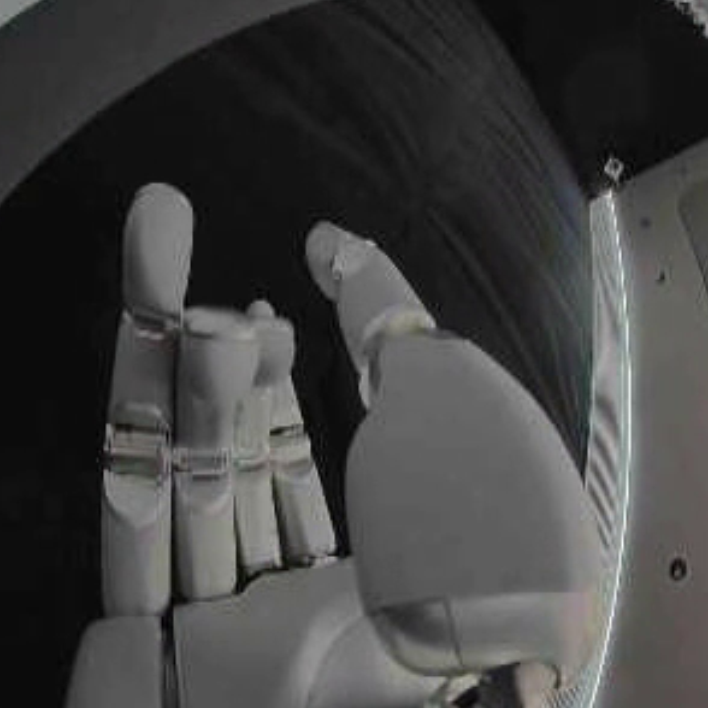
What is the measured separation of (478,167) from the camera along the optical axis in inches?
46.53

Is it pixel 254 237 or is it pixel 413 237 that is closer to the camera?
pixel 254 237

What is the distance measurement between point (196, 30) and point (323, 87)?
2.305 ft

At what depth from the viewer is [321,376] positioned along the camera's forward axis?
61.8cm

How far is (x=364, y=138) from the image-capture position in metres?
0.862

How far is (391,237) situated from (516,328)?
1.795 feet

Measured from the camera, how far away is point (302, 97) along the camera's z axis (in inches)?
30.21

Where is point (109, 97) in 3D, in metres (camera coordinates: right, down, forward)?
(-0.197, -0.173, 0.191)

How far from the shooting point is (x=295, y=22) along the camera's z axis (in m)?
0.822

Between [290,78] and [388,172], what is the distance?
347mm

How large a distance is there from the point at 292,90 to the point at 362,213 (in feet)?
1.102

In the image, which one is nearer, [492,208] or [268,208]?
[268,208]

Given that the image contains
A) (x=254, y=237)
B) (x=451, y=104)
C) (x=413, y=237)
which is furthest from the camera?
(x=451, y=104)

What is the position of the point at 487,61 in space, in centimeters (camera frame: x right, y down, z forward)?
(82.5, -143.1, 161.0)

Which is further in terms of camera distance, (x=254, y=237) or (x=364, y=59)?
(x=364, y=59)

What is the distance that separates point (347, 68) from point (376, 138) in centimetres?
23.6

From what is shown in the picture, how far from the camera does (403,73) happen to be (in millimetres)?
1062

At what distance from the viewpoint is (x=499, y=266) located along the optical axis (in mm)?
1092

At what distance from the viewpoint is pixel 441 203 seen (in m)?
0.985

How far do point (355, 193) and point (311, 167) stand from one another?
0.122 m

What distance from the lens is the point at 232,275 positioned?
1.858 ft

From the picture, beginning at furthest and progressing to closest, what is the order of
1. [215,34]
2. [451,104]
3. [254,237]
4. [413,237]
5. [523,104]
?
[523,104], [451,104], [413,237], [254,237], [215,34]

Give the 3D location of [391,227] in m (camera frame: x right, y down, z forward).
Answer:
(0.099, -0.266, 0.832)
